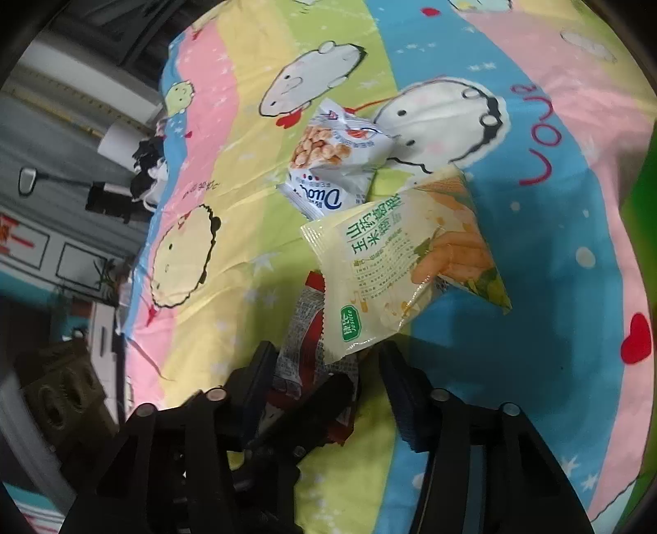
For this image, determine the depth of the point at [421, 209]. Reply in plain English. The point at [421, 209] is at a depth of 9.9 centimetres.
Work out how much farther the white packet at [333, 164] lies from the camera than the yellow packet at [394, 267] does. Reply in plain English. Along the optical axis, the white packet at [333, 164] is offset behind the yellow packet at [394, 267] by 2.1 centimetres.
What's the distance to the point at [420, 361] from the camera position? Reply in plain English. The photo places the point at [420, 361] at a depth of 11.1 centimetres.
